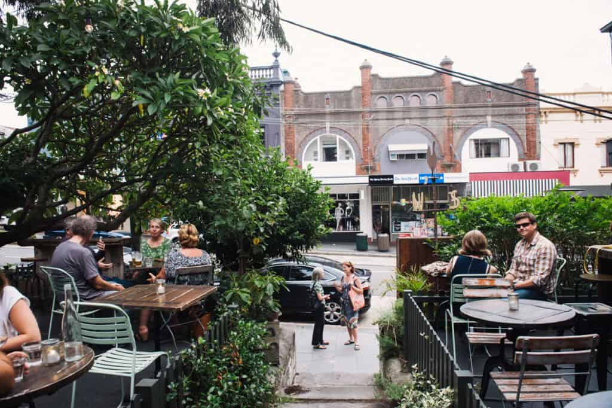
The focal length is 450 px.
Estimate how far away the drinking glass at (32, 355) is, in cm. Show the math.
Edges: (32, 342), (32, 366)
Physical span: about 12.2 cm
Span in the image = 366 - 342 = 24 px
Depth = focal length * physical span / span in the image = 450 * 12.2 / 24 = 228.8 cm
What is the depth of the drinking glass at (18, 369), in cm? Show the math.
Edges: (15, 357), (20, 381)
Physical span: about 11.6 cm
Span in the image = sqrt((20 - 15)^2 + (381 - 357)^2) = 25 px
Depth = focal length * physical span / span in the image = 450 * 11.6 / 25 = 208.8 cm
